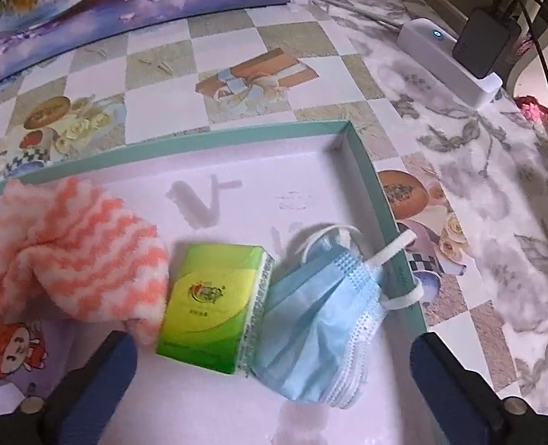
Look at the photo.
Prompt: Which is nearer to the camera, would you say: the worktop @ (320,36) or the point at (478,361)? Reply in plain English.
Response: The point at (478,361) is closest.

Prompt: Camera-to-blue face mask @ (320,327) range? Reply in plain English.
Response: That's 161 mm.

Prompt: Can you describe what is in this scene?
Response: A white container with a teal rim sits on a patterned tablecloth, holding a striped fluffy cloth, a green and yellow packet, a crumpled blue face mask and part of a purple packet. Two dark gripper tips show at the bottom of the view. A white power strip with a black plug is at the top right.

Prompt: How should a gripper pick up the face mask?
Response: Pinch its folded fabric gently rather than pulling on the thin ear loops.

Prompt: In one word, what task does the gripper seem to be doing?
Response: Picking

